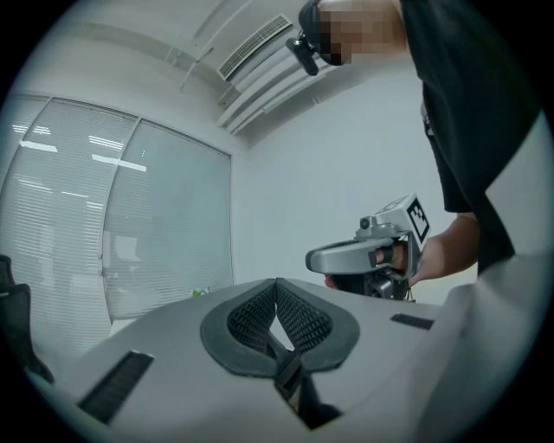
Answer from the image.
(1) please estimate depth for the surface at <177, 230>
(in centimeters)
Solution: Around 92.8 centimeters.
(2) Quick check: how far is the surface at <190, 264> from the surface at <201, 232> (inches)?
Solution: Around 11.8 inches.
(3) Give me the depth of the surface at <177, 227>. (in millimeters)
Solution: Around 932 millimeters.
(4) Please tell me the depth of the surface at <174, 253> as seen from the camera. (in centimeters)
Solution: Around 88.1 centimeters.
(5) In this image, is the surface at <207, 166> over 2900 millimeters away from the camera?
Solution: Nope.
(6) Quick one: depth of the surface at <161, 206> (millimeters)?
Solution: Around 845 millimeters.
